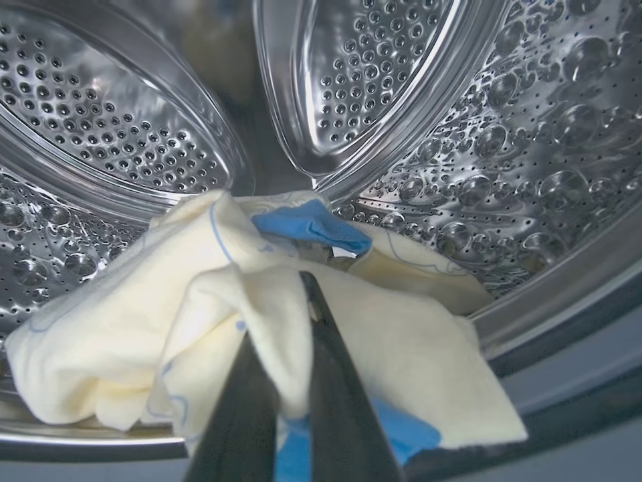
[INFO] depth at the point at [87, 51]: 26.0 cm.
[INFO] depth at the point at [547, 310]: 12.3 cm.
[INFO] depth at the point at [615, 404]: 9.9 cm.
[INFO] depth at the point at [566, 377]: 11.1 cm.
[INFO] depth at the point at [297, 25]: 27.5 cm.
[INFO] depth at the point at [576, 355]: 11.1 cm.
